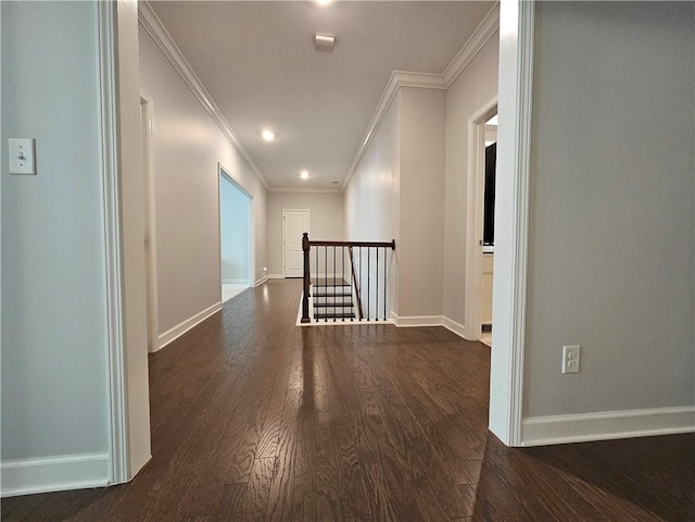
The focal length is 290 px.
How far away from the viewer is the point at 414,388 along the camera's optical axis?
1661 mm

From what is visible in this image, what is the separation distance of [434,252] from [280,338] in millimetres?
1764

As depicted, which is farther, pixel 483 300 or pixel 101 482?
pixel 483 300

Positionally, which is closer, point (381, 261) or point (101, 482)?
point (101, 482)

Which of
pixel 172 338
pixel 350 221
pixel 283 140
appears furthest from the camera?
pixel 350 221

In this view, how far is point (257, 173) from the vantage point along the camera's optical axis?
6.43 metres

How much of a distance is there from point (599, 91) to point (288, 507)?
1.90 metres

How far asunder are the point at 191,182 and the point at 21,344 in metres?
2.35

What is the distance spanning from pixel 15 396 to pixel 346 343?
6.23 feet

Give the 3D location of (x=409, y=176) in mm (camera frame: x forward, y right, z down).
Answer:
(2953, 640, -862)

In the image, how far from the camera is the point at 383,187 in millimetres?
3660

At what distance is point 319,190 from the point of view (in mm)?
8312

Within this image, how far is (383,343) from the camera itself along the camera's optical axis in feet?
8.16

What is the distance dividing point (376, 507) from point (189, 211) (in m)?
2.89

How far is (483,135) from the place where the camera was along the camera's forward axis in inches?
99.5

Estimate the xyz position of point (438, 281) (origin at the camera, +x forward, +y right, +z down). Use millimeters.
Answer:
(3041, 957, 212)

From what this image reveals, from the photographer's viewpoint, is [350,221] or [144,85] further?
[350,221]

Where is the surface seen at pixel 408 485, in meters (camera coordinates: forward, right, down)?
(0.97, 0.21, 0.75)

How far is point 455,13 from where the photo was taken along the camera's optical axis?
2.10m

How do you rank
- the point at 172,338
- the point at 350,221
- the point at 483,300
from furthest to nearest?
the point at 350,221 > the point at 483,300 > the point at 172,338

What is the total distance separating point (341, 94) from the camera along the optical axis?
3264 mm

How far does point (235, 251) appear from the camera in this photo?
7.52 meters

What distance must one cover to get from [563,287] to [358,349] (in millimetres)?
1513
